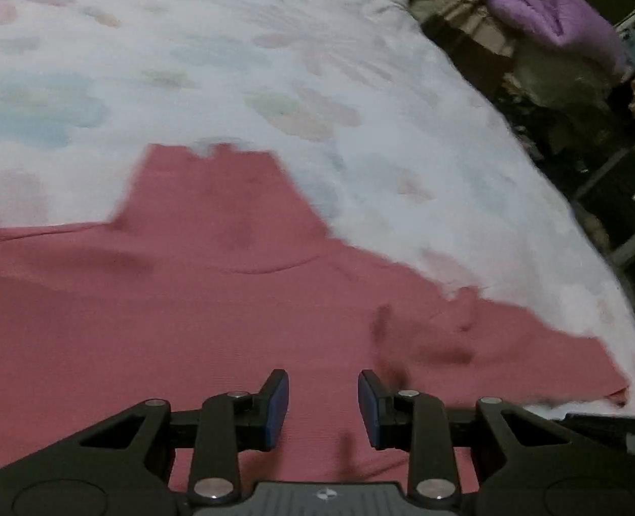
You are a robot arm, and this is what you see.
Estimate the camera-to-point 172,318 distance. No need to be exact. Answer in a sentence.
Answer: Along the camera's viewing axis, point 172,318 is 0.21 m out.
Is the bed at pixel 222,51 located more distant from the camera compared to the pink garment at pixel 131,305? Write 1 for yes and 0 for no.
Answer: 1
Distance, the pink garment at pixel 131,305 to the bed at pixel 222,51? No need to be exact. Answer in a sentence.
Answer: The actual distance between the pink garment at pixel 131,305 and the bed at pixel 222,51 is close to 0.41 m.
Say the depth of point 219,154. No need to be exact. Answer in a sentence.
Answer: From the viewpoint of this photo, point 219,154 is 0.31 m away.
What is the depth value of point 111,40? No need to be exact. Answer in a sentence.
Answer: The depth of point 111,40 is 0.37 m.
